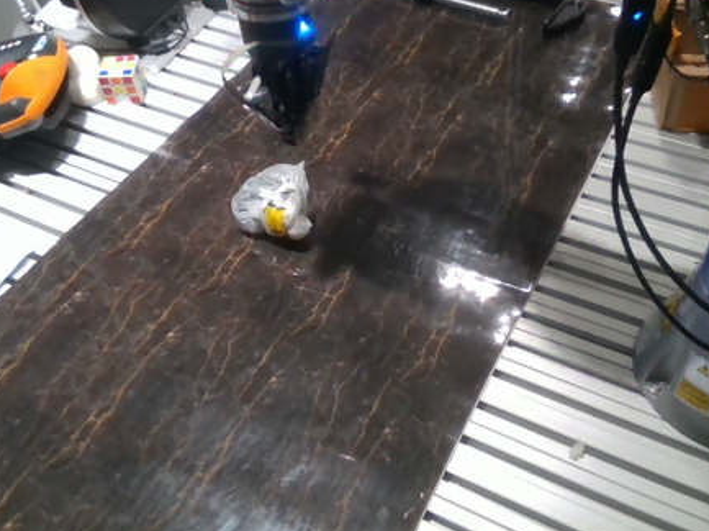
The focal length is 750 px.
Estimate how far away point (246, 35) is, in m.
0.763
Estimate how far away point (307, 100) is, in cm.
85.5
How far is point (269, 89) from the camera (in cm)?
79.9
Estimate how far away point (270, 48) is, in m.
0.757
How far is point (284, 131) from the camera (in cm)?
86.3
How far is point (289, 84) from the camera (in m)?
0.804
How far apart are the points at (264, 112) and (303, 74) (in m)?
0.062
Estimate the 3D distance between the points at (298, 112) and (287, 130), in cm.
2.5
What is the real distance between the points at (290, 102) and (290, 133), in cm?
5.0
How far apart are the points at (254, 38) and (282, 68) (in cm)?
4.9
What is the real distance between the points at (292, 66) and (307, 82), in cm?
3.0
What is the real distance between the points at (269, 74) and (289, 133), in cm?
9.3
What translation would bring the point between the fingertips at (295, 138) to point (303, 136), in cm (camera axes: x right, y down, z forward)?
1.0, -0.1, -0.3
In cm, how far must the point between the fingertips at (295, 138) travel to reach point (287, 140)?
2.1
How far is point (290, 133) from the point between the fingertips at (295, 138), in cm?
2.4
